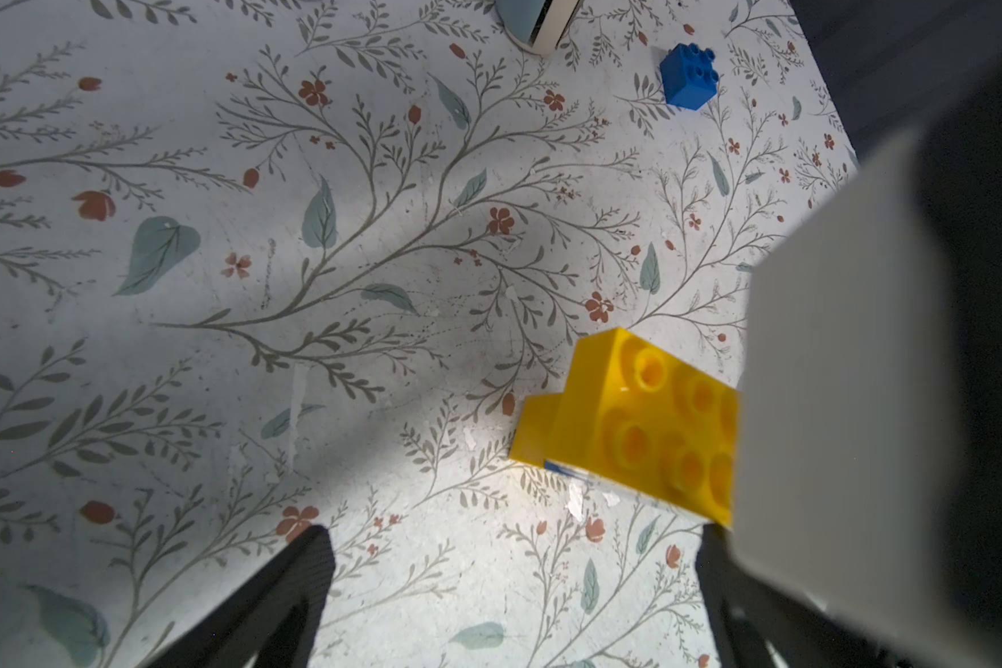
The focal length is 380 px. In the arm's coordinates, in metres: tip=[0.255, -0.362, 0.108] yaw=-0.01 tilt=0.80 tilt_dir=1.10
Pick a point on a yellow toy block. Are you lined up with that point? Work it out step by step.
Yellow toy block: at (639, 422)
Spot straight below the gripper: (429, 487)
Gap right in the picture ~ 0.020 m
Gap up in the picture ~ 0.027 m
Picture right, in the arm's axes = (cos(yaw), sin(yaw)) = (cos(-0.01), sin(-0.01)) = (1.000, -0.010)
Picture up, in the arm's axes = (-sin(yaw), cos(yaw)) = (0.010, 1.000)
Move = gap right * picture right + gap up * picture up = 0.020 * (1.000, -0.010) + 0.027 * (0.010, 1.000) = (0.020, 0.027) m
Goal = tip + move = (0.255, -0.362) + (0.020, 0.027) = (0.275, -0.335) m
Length of the move = sqrt(0.020**2 + 0.027**2) = 0.034 m
Lined up (within 0.02 m)? 0.034 >= 0.02, so no
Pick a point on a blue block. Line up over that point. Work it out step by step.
Blue block: at (689, 76)
Spot straight below the gripper: (429, 487)
Gap right in the picture ~ 0.167 m
Gap up in the picture ~ 0.251 m
Picture right, in the arm's axes = (cos(yaw), sin(yaw)) = (cos(-0.01), sin(-0.01)) = (1.000, -0.010)
Picture up, in the arm's axes = (-sin(yaw), cos(yaw)) = (0.010, 1.000)
Move = gap right * picture right + gap up * picture up = 0.167 * (1.000, -0.010) + 0.251 * (0.010, 1.000) = (0.170, 0.249) m
Goal = tip + move = (0.255, -0.362) + (0.170, 0.249) = (0.425, -0.113) m
Length of the move = sqrt(0.170**2 + 0.249**2) = 0.301 m
Lined up before moving (within 0.02 m)? 0.301 >= 0.02, so no
